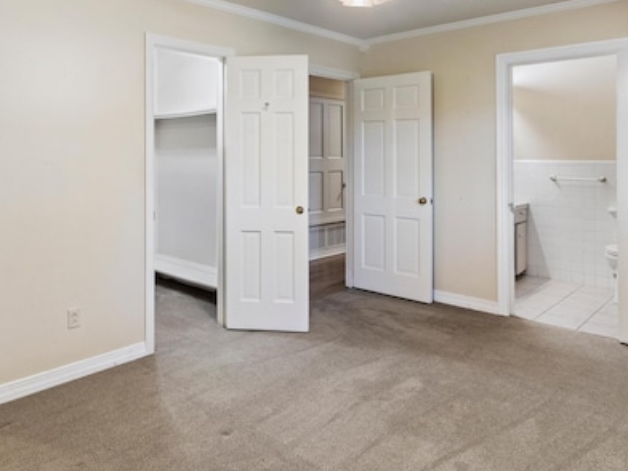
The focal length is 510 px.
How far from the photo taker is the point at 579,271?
538 centimetres

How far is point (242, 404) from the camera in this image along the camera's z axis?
2.78 m

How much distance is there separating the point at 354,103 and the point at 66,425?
3643mm

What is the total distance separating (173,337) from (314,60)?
263 cm

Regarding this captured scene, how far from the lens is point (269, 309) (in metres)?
3.96

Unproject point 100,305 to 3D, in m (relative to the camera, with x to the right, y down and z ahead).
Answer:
(-1.33, 0.43, 3.22)

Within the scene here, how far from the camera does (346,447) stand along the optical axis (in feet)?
7.84

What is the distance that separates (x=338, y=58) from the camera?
4768mm

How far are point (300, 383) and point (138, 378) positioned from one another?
965mm

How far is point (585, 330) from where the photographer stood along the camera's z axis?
13.1 ft

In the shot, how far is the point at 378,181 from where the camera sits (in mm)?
4882

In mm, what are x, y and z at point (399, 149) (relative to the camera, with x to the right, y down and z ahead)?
(786, -794, 4699)

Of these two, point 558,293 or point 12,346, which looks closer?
point 12,346

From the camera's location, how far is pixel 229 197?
3878 millimetres

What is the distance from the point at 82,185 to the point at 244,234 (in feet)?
4.11

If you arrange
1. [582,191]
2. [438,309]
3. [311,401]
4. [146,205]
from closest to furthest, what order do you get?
1. [311,401]
2. [146,205]
3. [438,309]
4. [582,191]

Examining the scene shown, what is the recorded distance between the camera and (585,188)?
5326 millimetres

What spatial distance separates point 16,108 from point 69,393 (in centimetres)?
160

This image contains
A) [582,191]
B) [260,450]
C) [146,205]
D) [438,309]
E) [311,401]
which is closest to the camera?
[260,450]

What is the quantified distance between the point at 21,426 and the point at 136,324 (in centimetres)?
96

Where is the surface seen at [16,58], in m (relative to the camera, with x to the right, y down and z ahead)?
(-1.62, -0.96, 2.72)

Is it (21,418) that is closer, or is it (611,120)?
(21,418)

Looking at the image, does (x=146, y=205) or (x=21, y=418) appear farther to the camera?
(x=146, y=205)
